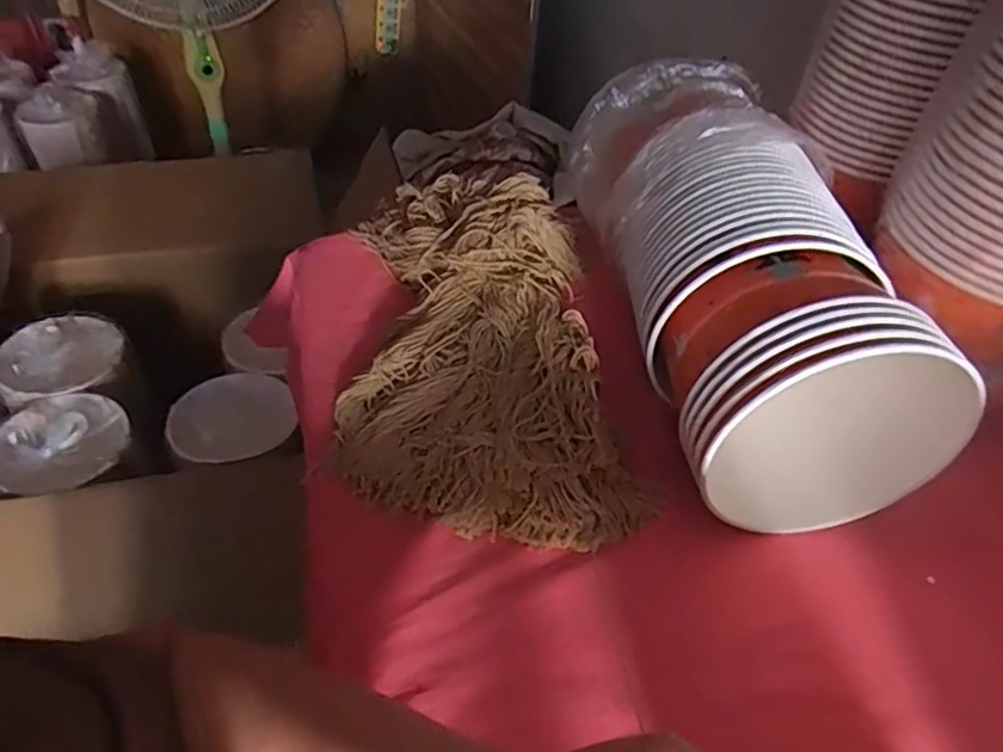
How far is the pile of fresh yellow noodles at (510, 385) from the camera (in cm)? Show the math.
Opposite edges: (522, 172), (522, 544)
Actual size: about 30.5 cm
Apparent size = 544 - 172 = 372 px
Focal length: about 680 px
Depth = focal length * actual size / apparent size = 680 * 30.5 / 372 = 55.8 cm
